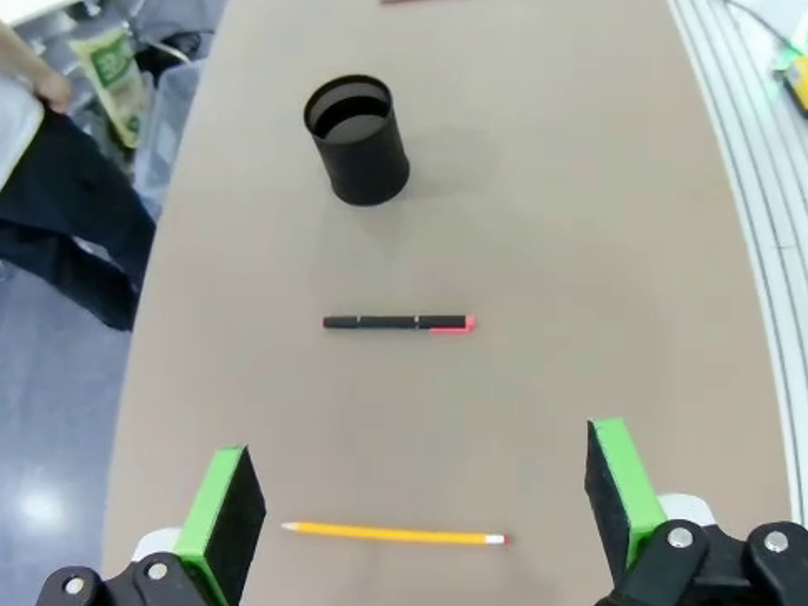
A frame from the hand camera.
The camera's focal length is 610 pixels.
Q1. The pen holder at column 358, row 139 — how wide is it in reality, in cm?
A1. 7.5 cm

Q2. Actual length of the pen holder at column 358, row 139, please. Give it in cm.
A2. 13.0 cm

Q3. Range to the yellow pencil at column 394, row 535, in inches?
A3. 17.6 in

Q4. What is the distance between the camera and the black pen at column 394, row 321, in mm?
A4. 526 mm

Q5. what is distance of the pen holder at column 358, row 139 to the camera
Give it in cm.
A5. 55.7 cm

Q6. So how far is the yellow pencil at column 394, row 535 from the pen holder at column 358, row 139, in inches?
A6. 13.8 in

